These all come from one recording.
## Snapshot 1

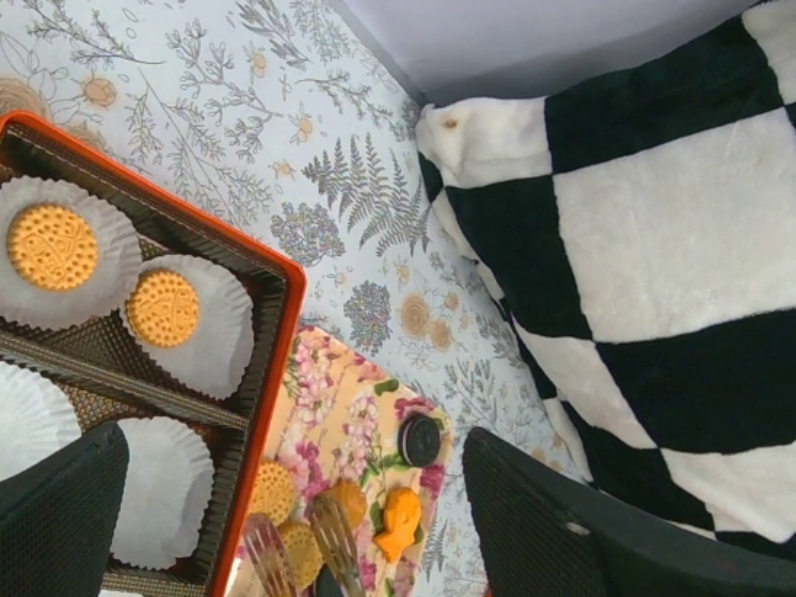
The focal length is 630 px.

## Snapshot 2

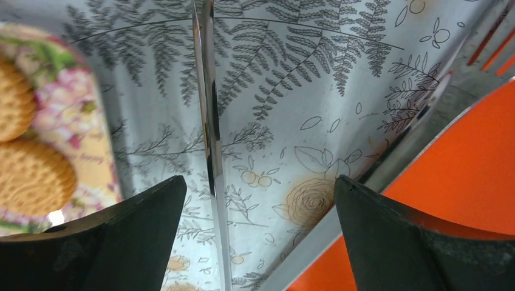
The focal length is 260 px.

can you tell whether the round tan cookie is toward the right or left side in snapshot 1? left
